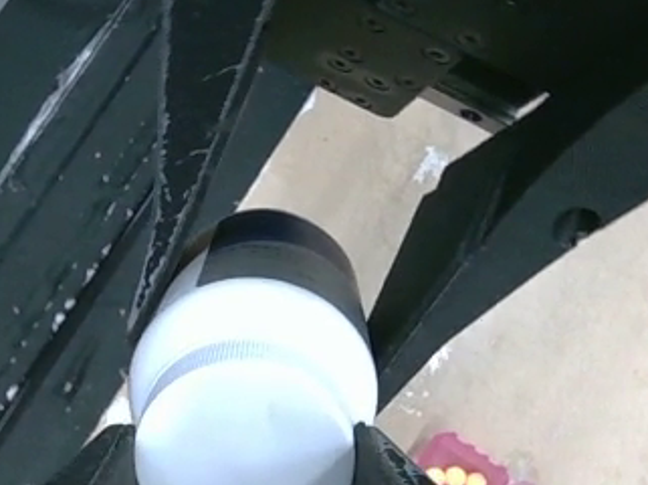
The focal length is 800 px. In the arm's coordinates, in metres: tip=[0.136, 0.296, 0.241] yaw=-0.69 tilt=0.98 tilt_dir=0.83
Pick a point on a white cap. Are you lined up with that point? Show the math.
White cap: at (253, 376)
Where the gripper would land if lowered straight down: (246, 443)
Offset right in the image ≈ 0.001 m
Offset up in the image ≈ 0.011 m
Image right, in the arm's axes = (cos(yaw), sin(yaw)) = (cos(-0.69), sin(-0.69)) = (0.771, -0.637)
Image up, in the arm's axes = (-sin(yaw), cos(yaw)) = (0.637, 0.771)
Move = offset right · image right + offset up · image up = 0.001 · (0.771, -0.637) + 0.011 · (0.637, 0.771) = (0.008, 0.008) m
Target = tip + move = (0.136, 0.296) + (0.008, 0.008) = (0.144, 0.304) m
Length of the move = √(0.008² + 0.008²) = 0.011 m
Lined up (within 0.02 m)? 0.011 < 0.02, so yes
